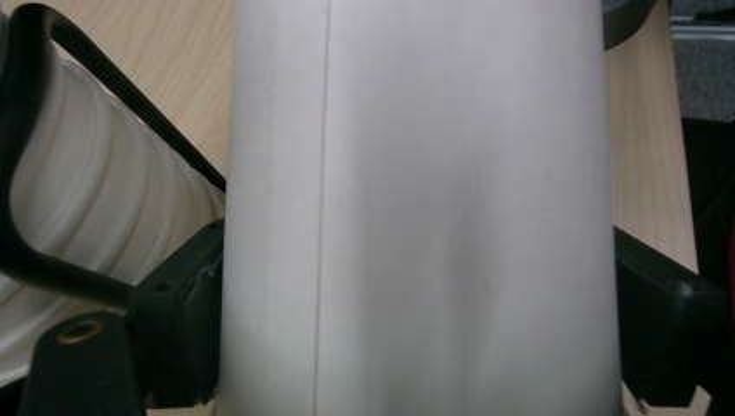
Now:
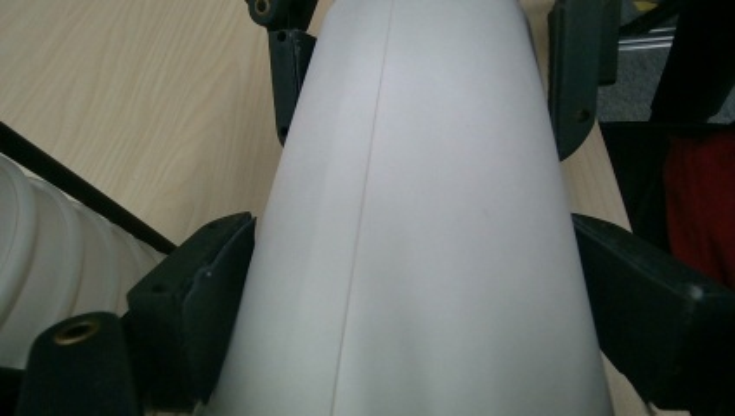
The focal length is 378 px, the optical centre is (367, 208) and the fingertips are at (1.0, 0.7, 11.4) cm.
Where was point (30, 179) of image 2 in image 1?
[107, 97]
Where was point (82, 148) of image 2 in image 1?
[144, 72]
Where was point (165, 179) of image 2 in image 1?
[220, 113]
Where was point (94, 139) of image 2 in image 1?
[156, 65]
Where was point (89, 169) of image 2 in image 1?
[150, 94]
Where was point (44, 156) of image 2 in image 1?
[119, 75]
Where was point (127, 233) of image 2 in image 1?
[184, 160]
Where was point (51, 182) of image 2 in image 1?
[124, 102]
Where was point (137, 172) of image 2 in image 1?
[194, 103]
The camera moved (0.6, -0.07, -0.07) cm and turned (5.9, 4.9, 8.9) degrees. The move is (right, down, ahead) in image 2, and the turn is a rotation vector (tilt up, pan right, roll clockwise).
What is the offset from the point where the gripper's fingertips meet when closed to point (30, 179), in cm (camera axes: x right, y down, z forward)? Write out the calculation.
Match in image 1: (107, 97)
Lens distortion: small
With the camera's turn undone = (107, 97) rotated by (-5.9, -4.9, -8.9) degrees = (50, 178)
Shift in x = 50 − 30 = 20 px
Pixels from centre = 50 − 367 = -317 px
Depth = (focal length × move right − pixels from centre × move ahead) ÷ shift = (378 × 0.6 − (-317) × (-0.07)) ÷ 20 = (226.8 − 22.19) ÷ 20 = 204.61 ÷ 20 = 10.2 cm
Right of the camera = (x − centre x) × depth ÷ focal length = (30 − 367) × 10.2 ÷ 378 = -9.1 cm
Down from the camera = (y − centre y) × depth ÷ focal length = (179 − 208) × 10.2 ÷ 378 = -0.8 cm
From the fingertips = (right, down, depth) − fingertips = (-9.1, -0.8, 10.2) − (1.0, 0.7, 11.4) = (-10.1, -1.5, -1.2) cm
Would the fingertips close on that exact spot? no
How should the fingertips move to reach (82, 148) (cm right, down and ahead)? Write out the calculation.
Match in image 1: (144, 72)
Lens distortion: small
With the camera's turn undone = (144, 72) rotated by (-5.9, -4.9, -8.9) degrees = (89, 147)
Shift in x = 89 − 82 = 7 px, too small to triangulate
Estimated depth ≈ 25.8 cm
Right of the camera ≈ -19.7 cm
Down from the camera ≈ -4.2 cm
From the fingertips = (right, down, depth) − fingertips = (-19.7, -4.2, 25.8) − (1.0, 0.7, 11.4) = (-20.7, -4.9, 14.4) cm
Would the fingertips close on that exact spot? no
